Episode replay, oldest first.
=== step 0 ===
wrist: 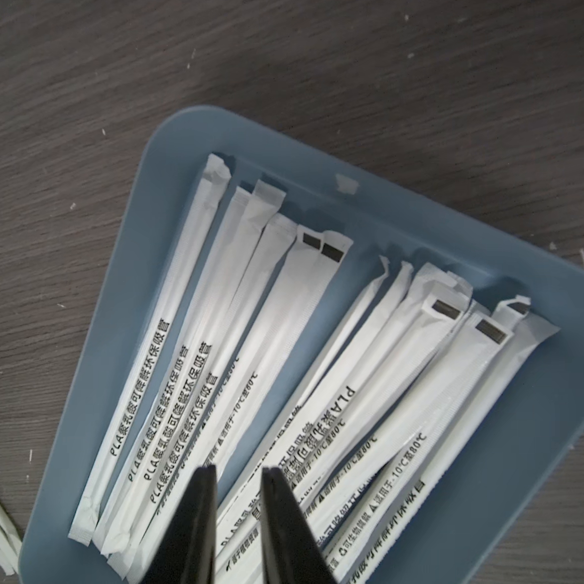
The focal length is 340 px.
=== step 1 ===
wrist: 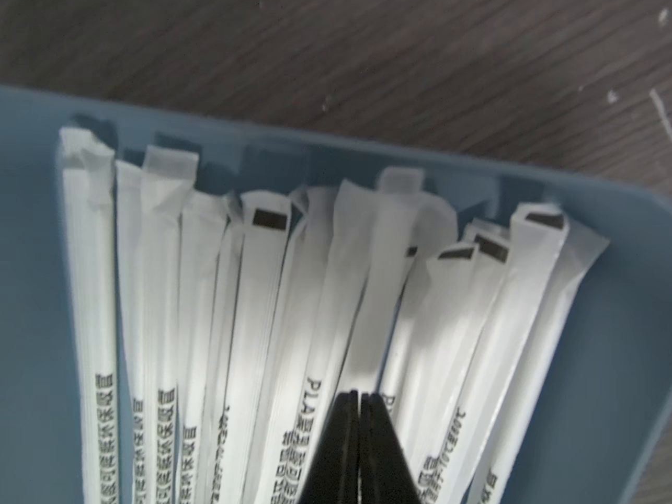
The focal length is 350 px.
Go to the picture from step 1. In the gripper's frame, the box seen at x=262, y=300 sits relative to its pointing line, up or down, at 0.7 inches up.
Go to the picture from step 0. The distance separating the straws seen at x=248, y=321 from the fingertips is 3.2 inches.
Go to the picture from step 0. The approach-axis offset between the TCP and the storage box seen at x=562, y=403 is 1.4 inches.
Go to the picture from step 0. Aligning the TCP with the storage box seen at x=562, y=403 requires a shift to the right.
